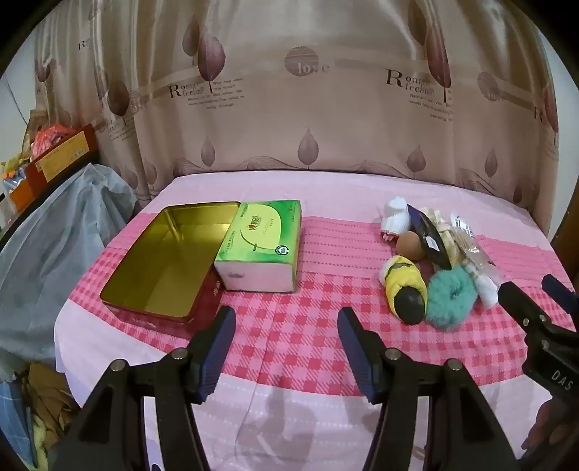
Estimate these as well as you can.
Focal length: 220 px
please estimate depth for the teal fluffy scrunchie located at (451,299)
roughly 22.3 centimetres
please estimate depth for the empty gold tin located at (163,261)
roughly 36.5 centimetres
please estimate depth for the patterned curtain located at (290,109)
roughly 47.7 centimetres
please estimate depth for the green tissue box located at (261,246)
roughly 27.0 centimetres
please estimate depth for the point at (441,305)
roughly 22.2 centimetres
